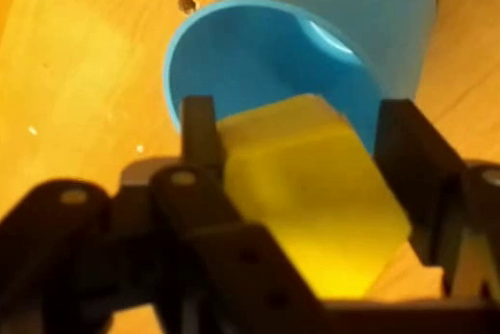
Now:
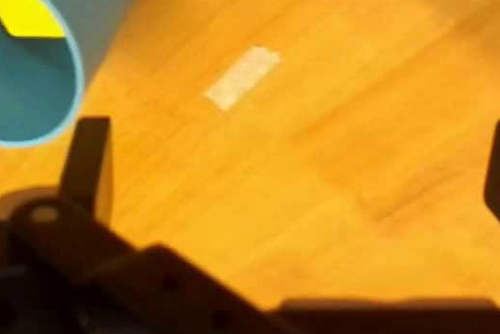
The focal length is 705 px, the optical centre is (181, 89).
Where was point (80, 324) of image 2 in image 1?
on the gripper
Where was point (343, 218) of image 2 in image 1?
out of view
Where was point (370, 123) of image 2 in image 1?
out of view
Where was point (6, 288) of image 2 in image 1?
on the gripper
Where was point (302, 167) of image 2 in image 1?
out of view
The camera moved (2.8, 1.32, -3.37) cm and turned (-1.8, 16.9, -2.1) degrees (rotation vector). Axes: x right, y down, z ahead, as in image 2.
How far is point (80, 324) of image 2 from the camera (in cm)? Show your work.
Same point in image 1: it moves with the camera, so can't triangulate
Depth: about 9.9 cm
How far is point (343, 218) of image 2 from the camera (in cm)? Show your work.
Same point in image 1: out of view, so can't triangulate
Depth: about 35.0 cm
